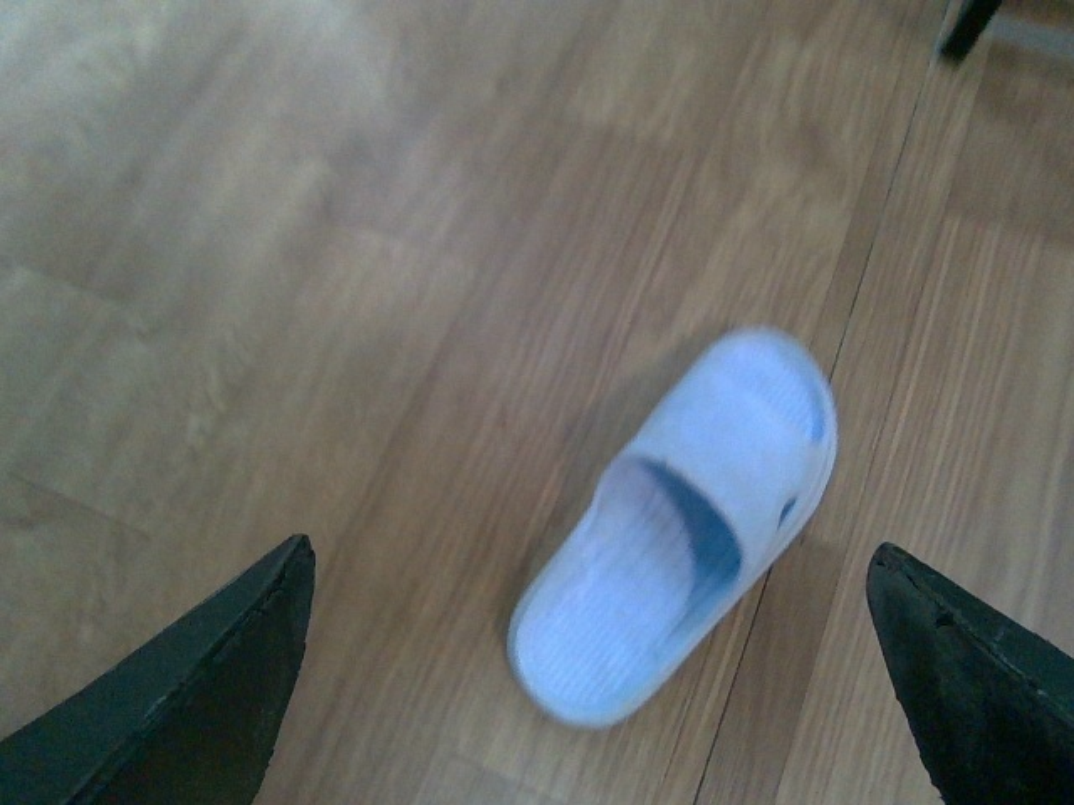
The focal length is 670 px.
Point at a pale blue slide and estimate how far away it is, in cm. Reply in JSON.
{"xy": [722, 477], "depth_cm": 34.9}
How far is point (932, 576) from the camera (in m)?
0.09
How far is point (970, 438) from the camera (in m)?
0.41
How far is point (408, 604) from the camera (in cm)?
41.6
